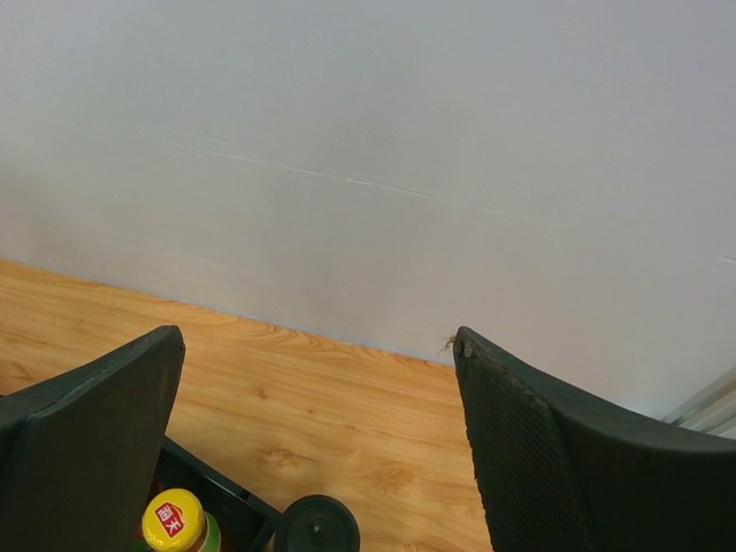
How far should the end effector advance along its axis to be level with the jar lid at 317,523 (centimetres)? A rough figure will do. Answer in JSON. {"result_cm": 1}
